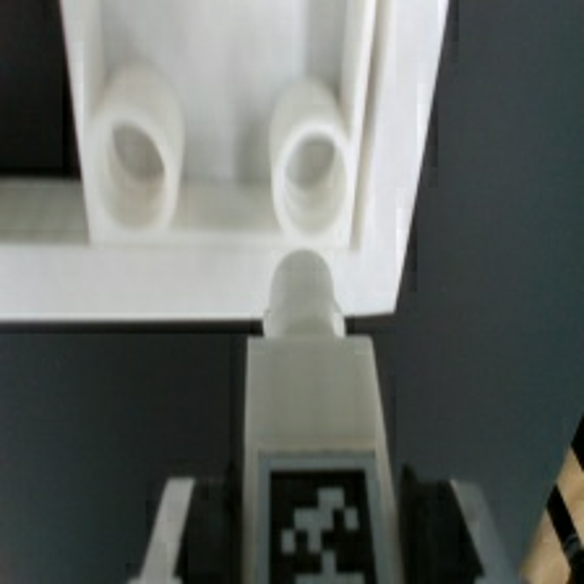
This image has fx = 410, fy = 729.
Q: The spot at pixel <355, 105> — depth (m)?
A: Looks like 0.157 meters.
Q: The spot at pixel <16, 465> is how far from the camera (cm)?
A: The camera is 23.2 centimeters from the spot at pixel <16, 465>.
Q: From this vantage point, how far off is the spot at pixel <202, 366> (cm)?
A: The depth is 22.5 centimeters.
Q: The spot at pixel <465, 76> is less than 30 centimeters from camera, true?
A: yes
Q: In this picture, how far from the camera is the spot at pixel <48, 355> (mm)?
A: 211 millimeters or so.
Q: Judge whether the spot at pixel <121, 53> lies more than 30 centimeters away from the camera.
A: no
